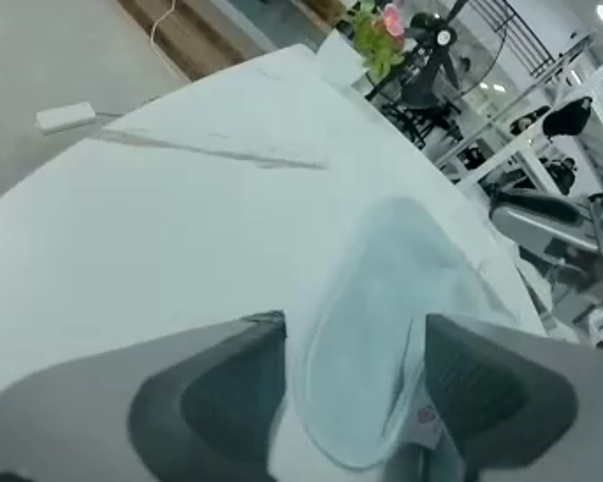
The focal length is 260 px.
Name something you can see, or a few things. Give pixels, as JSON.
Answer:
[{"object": "towel", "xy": [373, 329]}, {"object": "tag", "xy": [429, 417]}]

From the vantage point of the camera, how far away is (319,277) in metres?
0.157

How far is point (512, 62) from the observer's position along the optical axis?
4123 mm

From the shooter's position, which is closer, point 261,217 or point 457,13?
point 261,217

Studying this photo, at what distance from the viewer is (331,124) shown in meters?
0.290

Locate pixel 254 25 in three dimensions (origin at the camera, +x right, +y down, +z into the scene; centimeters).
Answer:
(-43.5, -160.8, 163.8)

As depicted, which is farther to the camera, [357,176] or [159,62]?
[159,62]

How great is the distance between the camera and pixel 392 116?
245.0 cm

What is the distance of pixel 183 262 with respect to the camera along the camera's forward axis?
0.377 ft

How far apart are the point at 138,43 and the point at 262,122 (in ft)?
5.572

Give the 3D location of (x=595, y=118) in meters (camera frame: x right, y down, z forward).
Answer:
(1.375, -0.522, 0.694)

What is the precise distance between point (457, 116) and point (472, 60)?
4.171 ft

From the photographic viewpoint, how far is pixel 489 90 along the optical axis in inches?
178.13

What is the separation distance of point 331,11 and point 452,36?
4748 mm

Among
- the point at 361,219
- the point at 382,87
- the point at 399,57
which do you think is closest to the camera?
the point at 361,219

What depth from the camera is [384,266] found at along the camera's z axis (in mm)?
194

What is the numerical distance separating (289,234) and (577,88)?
1.436m

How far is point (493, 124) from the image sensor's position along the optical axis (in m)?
1.292
